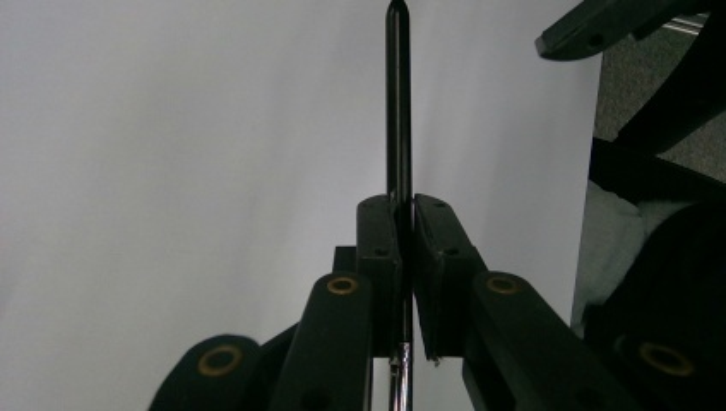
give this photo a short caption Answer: robot gripper holding a slim black object
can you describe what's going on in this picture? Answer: a black robot gripper is holding a slim, shiny black object upright in the frame, over a plain pale surface. another dark gripper-like part pokes in at the top right. past the edge of the surface you can see grey carpet and some dark shapes.
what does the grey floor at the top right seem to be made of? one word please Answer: carpet
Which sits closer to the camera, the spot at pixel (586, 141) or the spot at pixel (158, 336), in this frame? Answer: spot at pixel (158, 336)
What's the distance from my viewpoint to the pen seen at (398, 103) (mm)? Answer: 92
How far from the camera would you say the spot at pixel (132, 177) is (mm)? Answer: 207
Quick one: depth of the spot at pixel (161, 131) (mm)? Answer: 215
